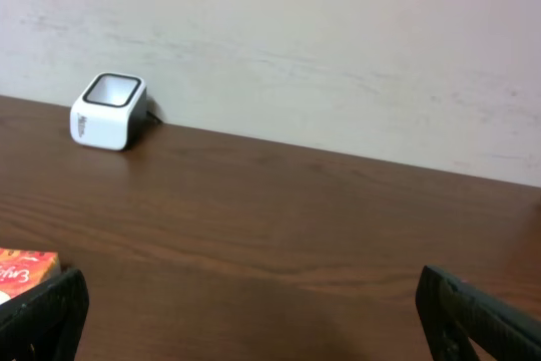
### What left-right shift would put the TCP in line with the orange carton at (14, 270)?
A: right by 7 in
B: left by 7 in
B

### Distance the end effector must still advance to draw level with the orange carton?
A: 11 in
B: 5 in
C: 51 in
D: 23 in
B

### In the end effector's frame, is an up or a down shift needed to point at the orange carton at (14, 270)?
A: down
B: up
A

